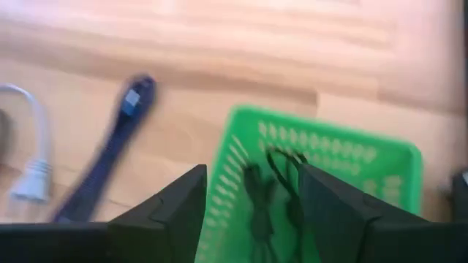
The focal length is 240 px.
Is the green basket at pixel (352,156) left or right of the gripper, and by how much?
right: 71 millimetres
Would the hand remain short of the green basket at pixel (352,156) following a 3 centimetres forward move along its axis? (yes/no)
yes
